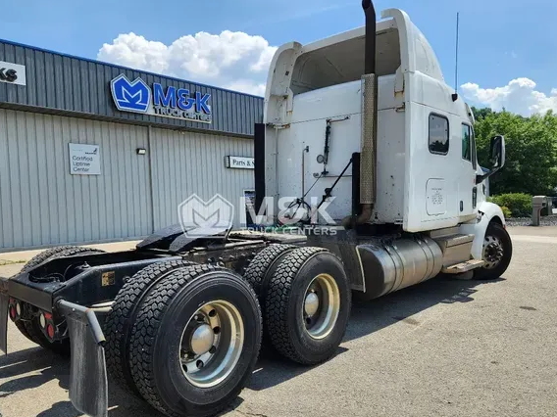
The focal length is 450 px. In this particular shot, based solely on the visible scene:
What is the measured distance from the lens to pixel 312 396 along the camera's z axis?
353 cm

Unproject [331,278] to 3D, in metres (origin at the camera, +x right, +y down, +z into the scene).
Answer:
(0.53, 0.70, 4.54)

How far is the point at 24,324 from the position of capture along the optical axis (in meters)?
4.23

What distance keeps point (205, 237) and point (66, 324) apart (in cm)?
146

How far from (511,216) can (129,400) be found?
2376 centimetres

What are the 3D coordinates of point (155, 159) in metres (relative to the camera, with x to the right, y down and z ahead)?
(-4.39, -1.76, 16.04)

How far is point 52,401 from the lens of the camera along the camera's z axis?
3419mm

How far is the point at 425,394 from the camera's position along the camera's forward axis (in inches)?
141

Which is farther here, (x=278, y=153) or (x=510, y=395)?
(x=278, y=153)

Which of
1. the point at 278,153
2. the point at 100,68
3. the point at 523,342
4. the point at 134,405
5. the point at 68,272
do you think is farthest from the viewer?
the point at 100,68

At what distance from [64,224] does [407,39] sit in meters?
11.5

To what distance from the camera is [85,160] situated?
1404 centimetres

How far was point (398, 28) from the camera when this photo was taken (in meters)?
5.76

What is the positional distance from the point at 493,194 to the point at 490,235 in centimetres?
2415

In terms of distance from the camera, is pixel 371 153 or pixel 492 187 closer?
pixel 371 153

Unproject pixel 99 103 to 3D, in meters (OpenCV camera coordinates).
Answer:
(-5.45, -3.21, 13.64)

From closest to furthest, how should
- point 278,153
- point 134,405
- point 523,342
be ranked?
point 134,405
point 523,342
point 278,153

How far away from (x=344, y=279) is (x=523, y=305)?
128 inches

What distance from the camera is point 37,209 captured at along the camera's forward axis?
12905mm

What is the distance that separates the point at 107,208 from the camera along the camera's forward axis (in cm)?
1465

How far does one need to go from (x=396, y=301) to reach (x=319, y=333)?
2.81 meters

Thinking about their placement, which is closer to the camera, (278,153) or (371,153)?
(371,153)

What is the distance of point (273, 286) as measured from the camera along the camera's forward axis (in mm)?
4078
